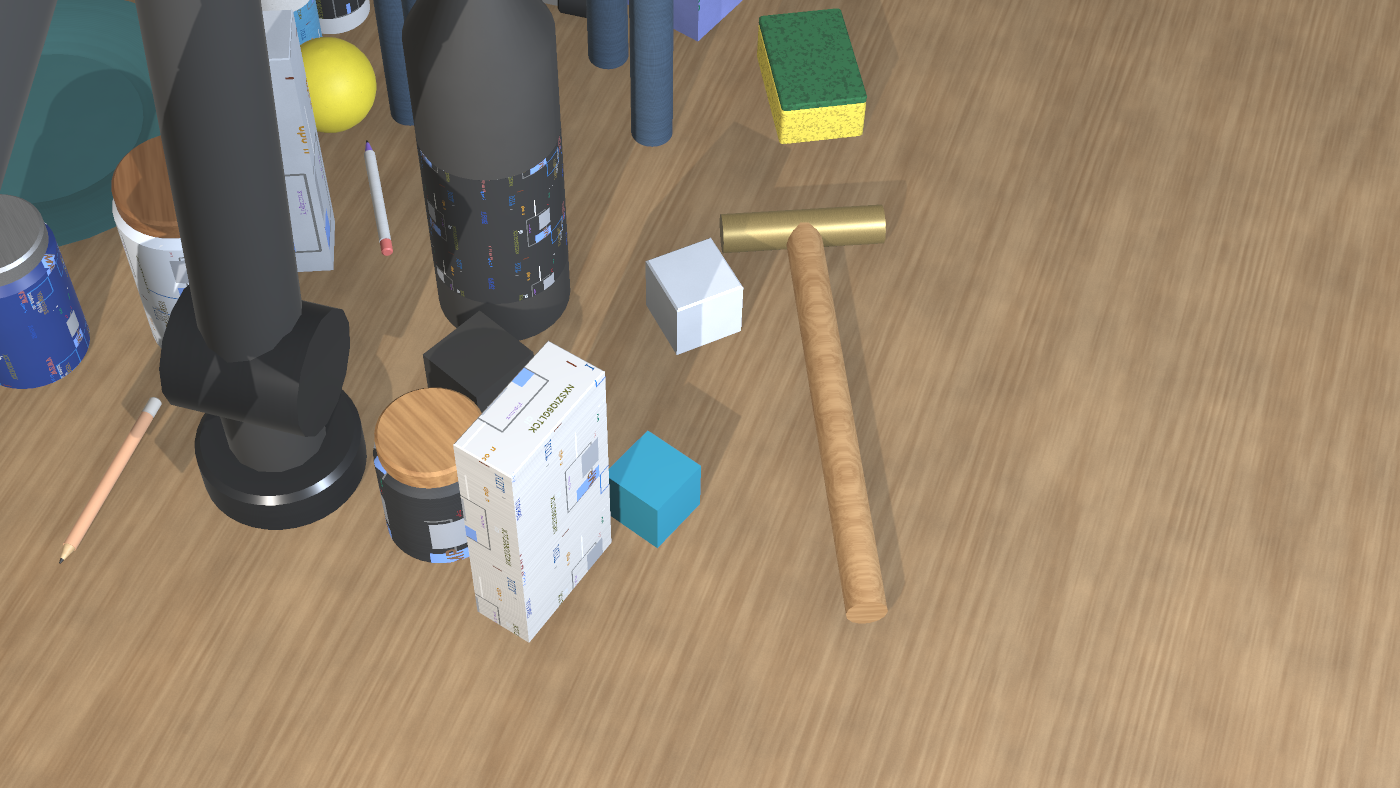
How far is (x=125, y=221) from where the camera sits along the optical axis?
1171 mm

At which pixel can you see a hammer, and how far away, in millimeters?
[826, 375], 1239 millimeters

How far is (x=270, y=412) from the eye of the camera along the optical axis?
1.104 meters

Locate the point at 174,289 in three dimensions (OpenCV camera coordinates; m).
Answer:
(-0.322, -0.064, 1.198)

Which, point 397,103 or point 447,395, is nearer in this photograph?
point 447,395

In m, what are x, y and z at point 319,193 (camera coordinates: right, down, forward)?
(-0.246, -0.130, 1.265)

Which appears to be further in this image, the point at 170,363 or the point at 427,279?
the point at 427,279

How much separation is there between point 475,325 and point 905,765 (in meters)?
0.381

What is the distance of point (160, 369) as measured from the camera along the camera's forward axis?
1.105 m

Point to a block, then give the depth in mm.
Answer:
(694, 296), 1248 mm

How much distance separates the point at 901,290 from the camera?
131.5cm

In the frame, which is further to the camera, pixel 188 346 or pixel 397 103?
pixel 397 103

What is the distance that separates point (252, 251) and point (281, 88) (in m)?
0.179

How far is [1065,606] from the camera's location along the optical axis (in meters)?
1.170

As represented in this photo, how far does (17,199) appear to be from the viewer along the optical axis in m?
1.197

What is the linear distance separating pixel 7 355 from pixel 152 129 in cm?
23.6

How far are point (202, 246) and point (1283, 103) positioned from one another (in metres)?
0.804

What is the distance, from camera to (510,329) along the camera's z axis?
1.273 meters

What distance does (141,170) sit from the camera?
118.0cm
